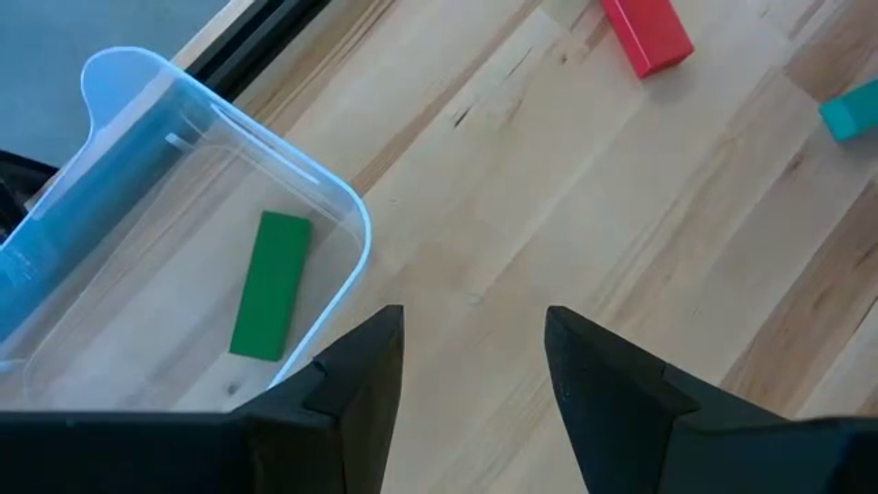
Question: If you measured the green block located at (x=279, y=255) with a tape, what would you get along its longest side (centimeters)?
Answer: 8 centimetres

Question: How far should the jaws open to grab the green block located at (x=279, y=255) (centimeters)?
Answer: 3 centimetres

